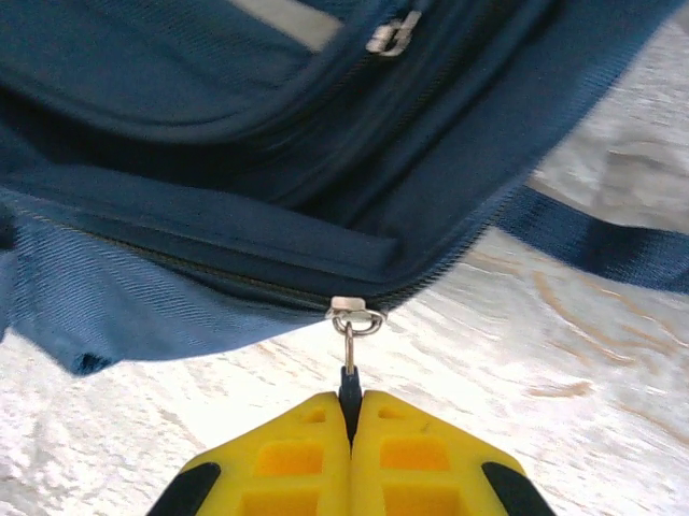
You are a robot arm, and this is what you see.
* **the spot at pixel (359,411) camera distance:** 8.3 centimetres
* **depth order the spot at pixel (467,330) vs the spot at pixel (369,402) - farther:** the spot at pixel (467,330)
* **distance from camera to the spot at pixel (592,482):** 17.0 centimetres
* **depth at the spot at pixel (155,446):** 20.1 centimetres
